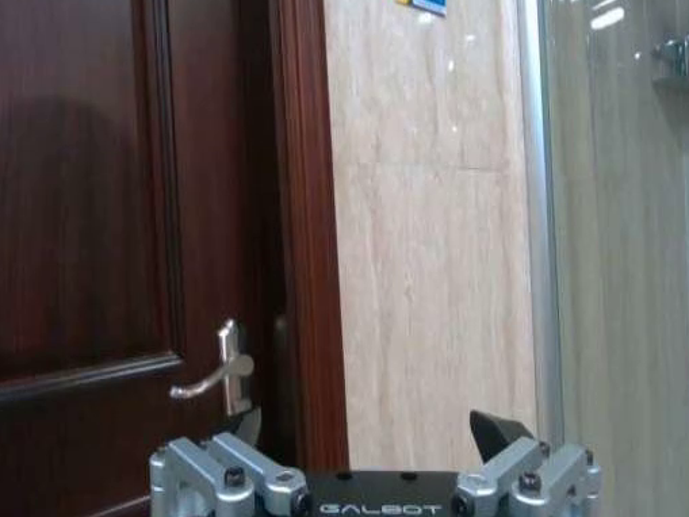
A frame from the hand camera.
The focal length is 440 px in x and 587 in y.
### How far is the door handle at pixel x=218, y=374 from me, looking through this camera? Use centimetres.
60.3cm

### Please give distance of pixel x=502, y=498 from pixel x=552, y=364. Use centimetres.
85.8cm

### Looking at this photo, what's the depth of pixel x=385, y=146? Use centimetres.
70.8cm

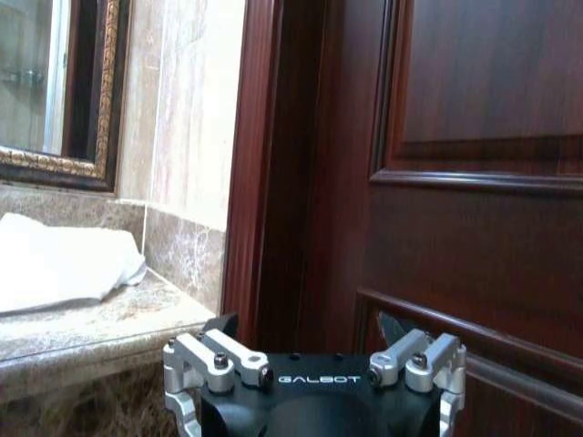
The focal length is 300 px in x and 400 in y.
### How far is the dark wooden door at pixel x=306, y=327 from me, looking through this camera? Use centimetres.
50.7cm

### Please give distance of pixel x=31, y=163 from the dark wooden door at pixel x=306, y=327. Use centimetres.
58.7cm

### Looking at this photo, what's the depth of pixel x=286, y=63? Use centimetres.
46.5cm

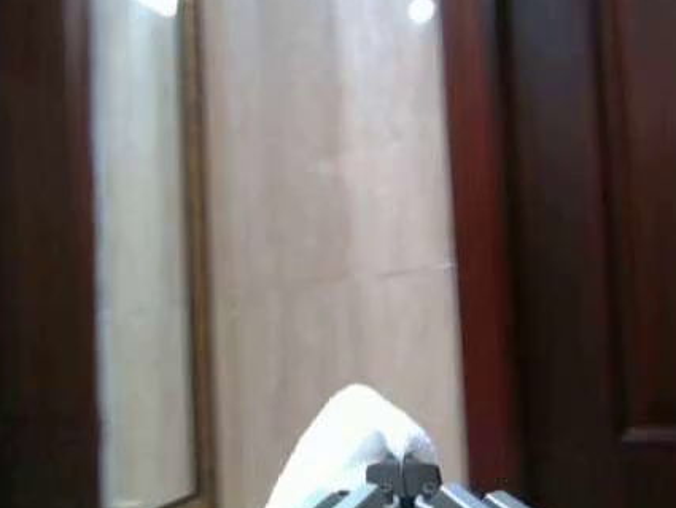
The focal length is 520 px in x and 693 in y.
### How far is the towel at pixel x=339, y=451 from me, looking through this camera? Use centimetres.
21.4cm

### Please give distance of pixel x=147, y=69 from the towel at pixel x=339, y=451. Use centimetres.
103.9cm

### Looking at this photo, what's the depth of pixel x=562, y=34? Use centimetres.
77.3cm

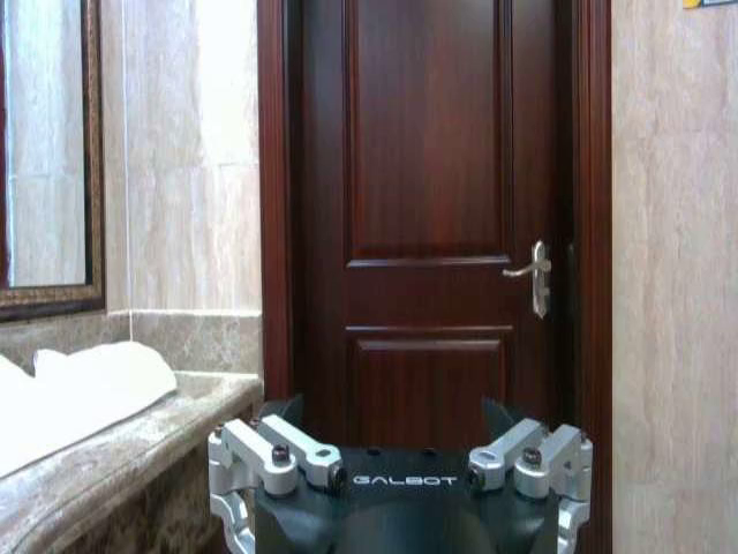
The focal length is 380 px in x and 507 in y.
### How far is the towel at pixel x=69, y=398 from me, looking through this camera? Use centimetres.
65.1cm

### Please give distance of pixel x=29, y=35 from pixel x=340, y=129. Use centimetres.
88.1cm

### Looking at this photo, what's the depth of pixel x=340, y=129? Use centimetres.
102.2cm

